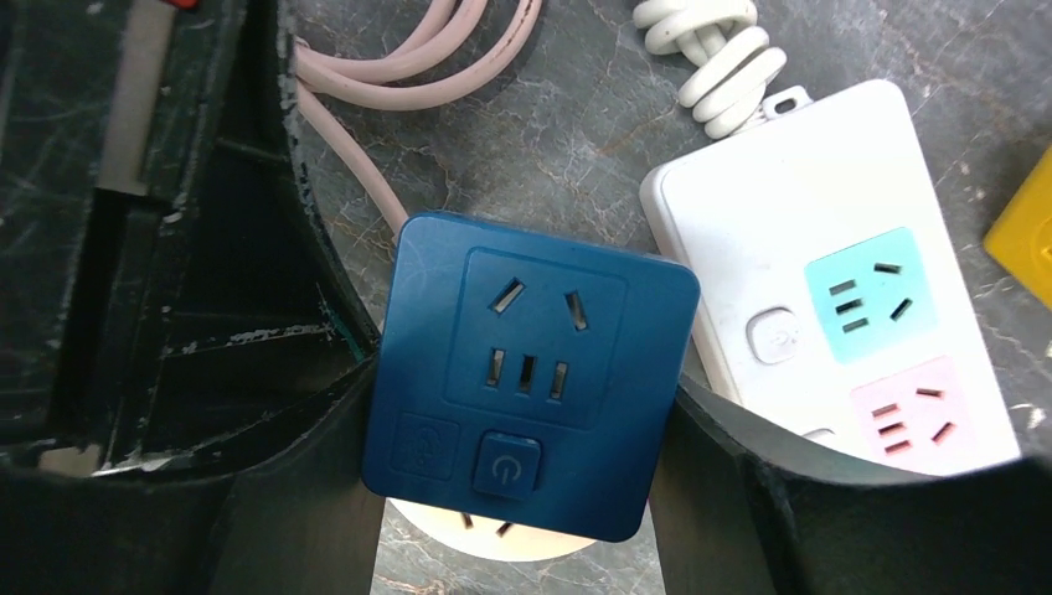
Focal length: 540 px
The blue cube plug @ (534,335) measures 0.06 m across.
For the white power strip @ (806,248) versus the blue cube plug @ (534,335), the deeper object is the white power strip.
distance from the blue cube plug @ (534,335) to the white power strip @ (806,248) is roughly 0.10 m
